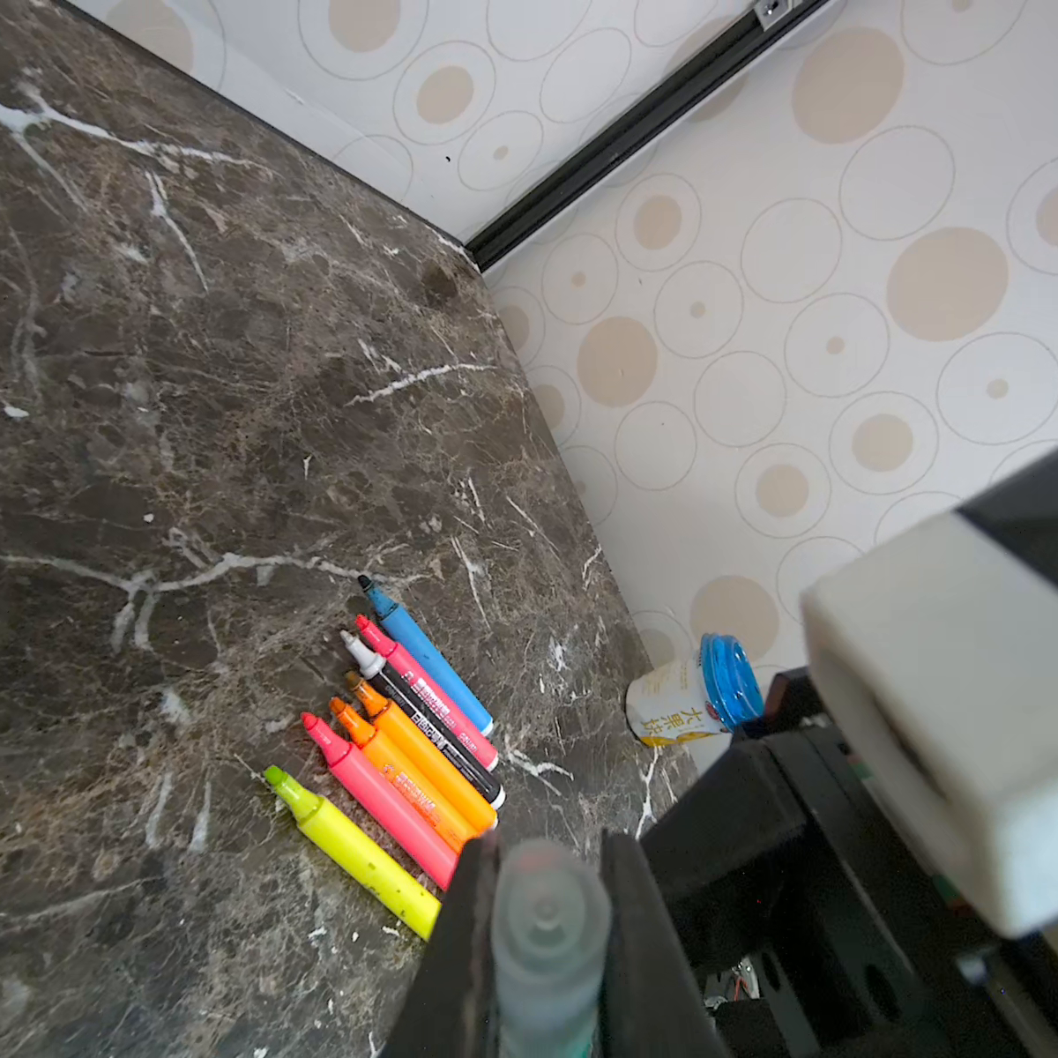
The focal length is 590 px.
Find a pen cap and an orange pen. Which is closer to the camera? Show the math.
Pen cap: pixel (554, 901), depth ≈ 7.5 cm
Orange pen: pixel (395, 725), depth ≈ 30.8 cm
Compare the depths: 7.5 < 30.8
Closer: pen cap
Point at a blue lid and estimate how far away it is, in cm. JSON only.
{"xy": [730, 681], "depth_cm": 54.2}
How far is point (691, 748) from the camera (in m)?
0.687
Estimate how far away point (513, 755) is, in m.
0.406
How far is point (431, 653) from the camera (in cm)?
35.3
